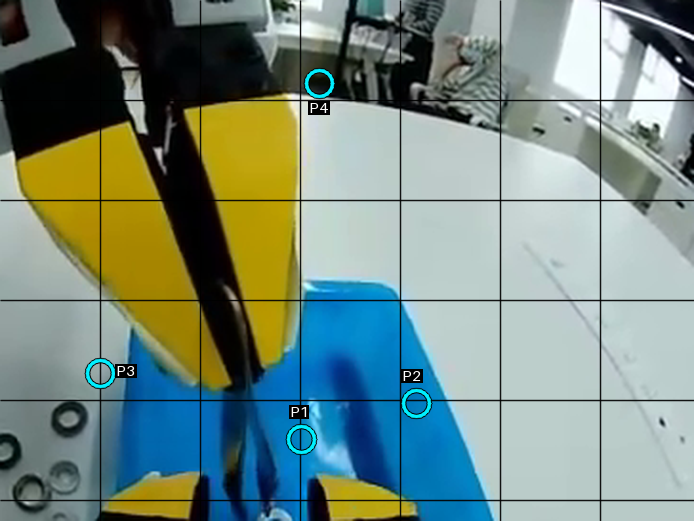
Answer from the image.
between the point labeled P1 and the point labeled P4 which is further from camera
point labeled P4

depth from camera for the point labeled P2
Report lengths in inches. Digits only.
6.4

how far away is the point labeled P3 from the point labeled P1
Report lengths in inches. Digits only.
4.3

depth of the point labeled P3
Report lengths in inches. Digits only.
6.7

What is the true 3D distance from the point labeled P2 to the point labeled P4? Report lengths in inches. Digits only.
106.8

